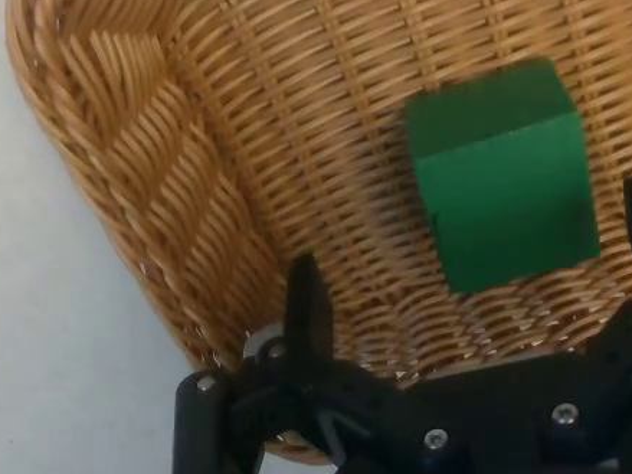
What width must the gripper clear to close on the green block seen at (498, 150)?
about 4.9 centimeters
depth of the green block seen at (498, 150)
about 25.5 centimeters
